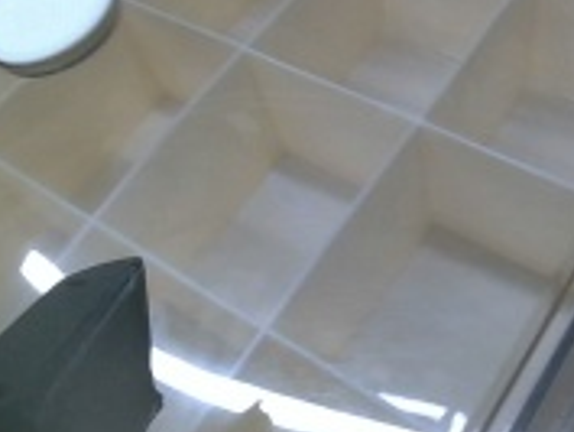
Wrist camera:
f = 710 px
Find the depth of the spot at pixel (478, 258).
Roughly 0.198 meters
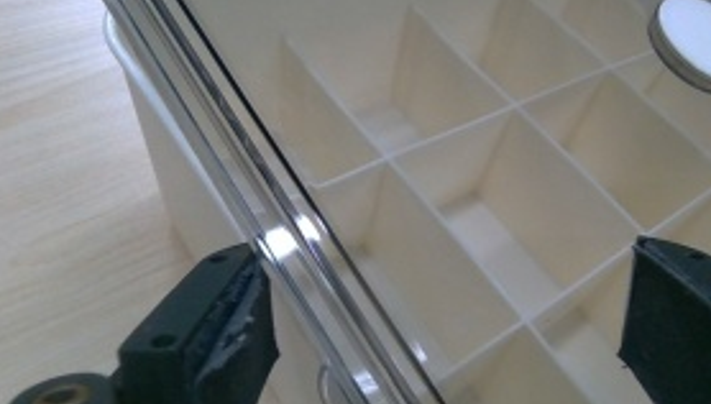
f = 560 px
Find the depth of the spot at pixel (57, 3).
Roughly 0.264 meters
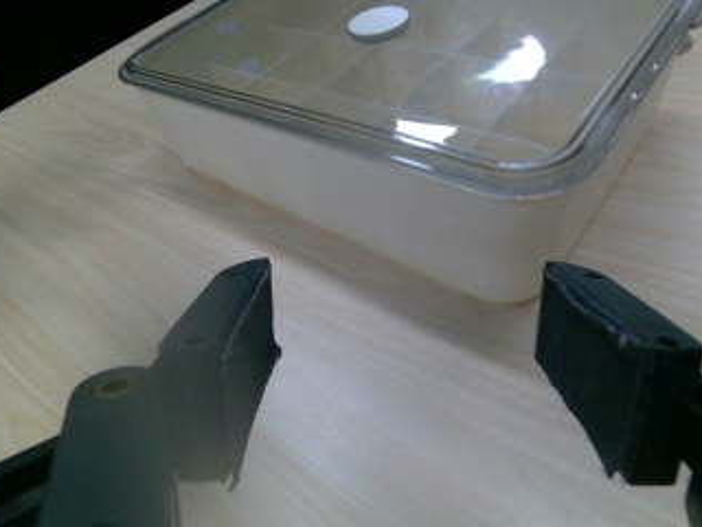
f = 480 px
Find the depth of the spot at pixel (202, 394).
Roughly 0.070 meters
